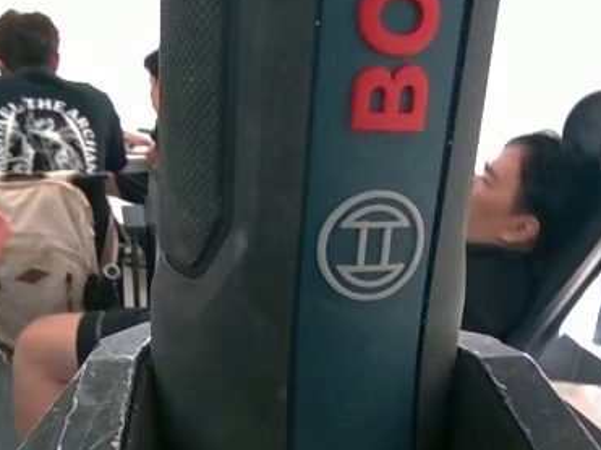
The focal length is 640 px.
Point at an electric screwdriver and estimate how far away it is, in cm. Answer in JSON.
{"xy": [329, 10], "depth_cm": 5.7}
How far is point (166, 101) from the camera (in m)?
0.07
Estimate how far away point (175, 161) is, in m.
0.07
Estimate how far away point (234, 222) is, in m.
0.06
